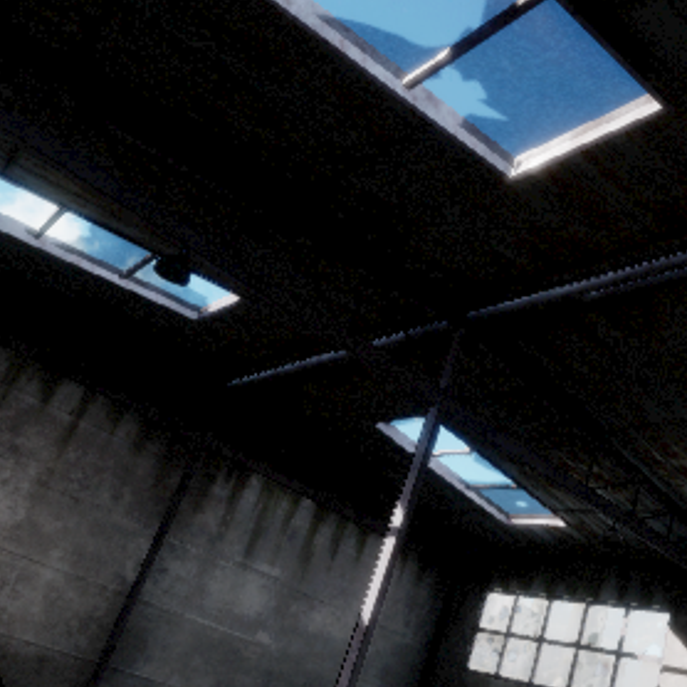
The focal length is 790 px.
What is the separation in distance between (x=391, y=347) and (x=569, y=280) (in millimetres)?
3764

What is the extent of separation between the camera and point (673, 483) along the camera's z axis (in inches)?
509

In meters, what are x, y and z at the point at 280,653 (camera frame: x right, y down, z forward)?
(-1.32, 7.04, 17.76)

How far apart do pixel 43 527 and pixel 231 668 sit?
4989 mm

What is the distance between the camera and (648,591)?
1573 centimetres

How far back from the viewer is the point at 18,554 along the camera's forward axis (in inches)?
605

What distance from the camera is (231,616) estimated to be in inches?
681

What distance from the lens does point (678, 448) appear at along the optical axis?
39.1 ft

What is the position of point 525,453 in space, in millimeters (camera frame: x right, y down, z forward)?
(2791, 1692, 11624)

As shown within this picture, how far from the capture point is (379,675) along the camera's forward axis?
1901cm

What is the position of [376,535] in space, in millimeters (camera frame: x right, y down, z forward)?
(937, 4866, 19656)

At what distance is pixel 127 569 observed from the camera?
53.6 ft

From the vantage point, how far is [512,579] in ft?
62.5

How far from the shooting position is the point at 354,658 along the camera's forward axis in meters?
9.47

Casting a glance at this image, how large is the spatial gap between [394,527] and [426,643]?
11.2m
